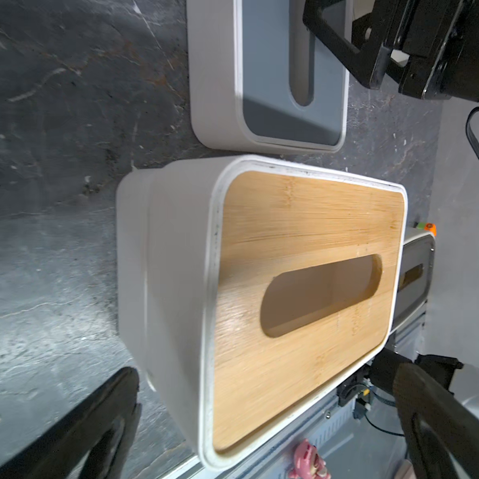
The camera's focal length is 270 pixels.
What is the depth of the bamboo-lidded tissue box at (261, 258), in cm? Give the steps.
Real span: about 12.0 cm
Edges: (261, 156), (261, 444)
Span in pixels = 444 - 156 = 288 px
Depth = focal length * real span / span in pixels = 270 * 12.0 / 288 = 11.2 cm
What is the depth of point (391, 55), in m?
0.166
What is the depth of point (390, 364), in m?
0.441
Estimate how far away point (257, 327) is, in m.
0.118
